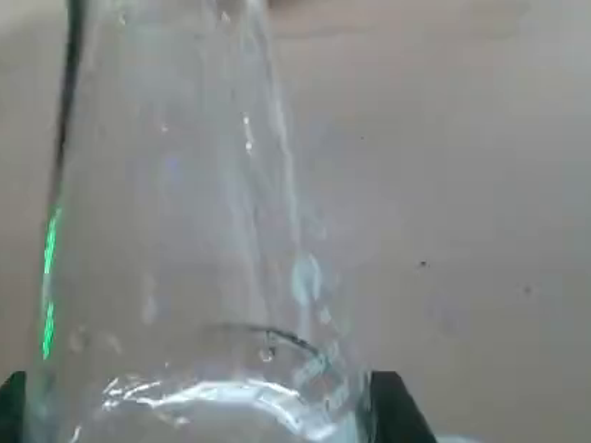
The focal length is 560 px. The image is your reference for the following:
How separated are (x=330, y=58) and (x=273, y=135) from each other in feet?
0.34

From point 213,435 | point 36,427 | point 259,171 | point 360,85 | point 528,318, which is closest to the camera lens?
point 36,427

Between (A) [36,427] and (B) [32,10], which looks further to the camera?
(B) [32,10]

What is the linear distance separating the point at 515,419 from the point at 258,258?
0.17 metres

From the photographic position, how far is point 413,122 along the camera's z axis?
41.7cm

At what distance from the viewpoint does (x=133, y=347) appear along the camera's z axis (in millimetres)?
322

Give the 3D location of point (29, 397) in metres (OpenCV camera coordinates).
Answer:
(-0.061, 0.041, 0.125)

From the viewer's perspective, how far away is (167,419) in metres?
0.16

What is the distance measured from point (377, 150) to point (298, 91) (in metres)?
0.10

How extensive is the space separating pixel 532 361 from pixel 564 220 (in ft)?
0.32

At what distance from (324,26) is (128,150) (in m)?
0.22

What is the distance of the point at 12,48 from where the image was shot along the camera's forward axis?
58.8 cm

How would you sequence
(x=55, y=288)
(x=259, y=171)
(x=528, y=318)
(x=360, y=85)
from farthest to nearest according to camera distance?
(x=360, y=85), (x=259, y=171), (x=55, y=288), (x=528, y=318)

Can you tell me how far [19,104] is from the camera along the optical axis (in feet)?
1.69

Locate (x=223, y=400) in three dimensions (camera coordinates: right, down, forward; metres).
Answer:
(-0.022, 0.054, 0.170)

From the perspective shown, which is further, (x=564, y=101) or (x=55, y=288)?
(x=564, y=101)

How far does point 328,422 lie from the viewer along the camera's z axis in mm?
189

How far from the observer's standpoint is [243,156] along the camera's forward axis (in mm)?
417

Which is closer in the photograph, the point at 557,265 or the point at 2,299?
the point at 557,265

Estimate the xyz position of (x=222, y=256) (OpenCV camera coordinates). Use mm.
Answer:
(-48, 22, 359)

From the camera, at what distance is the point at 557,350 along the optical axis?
298mm

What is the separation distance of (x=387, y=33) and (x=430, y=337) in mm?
294

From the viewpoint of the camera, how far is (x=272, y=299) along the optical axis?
13.31 inches
